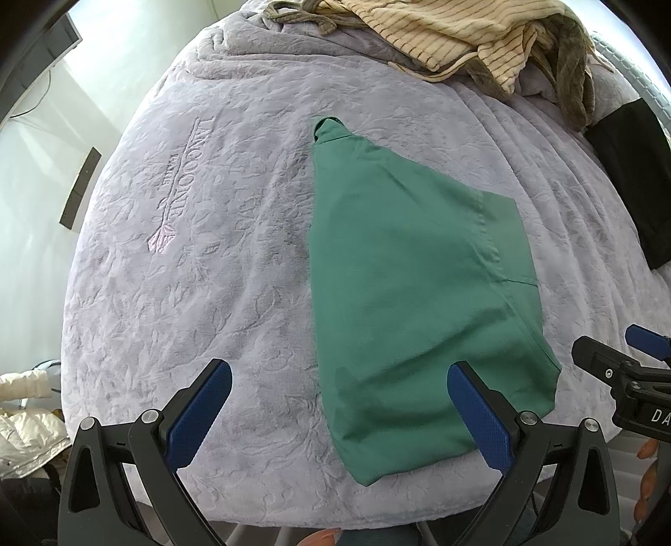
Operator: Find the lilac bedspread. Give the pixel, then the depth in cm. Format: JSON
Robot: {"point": [209, 273], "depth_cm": 26}
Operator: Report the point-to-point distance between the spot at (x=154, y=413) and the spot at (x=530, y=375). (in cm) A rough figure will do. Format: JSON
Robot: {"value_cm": 29}
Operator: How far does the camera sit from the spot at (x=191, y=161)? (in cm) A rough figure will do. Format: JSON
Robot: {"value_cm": 31}
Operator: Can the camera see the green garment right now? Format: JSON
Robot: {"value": true}
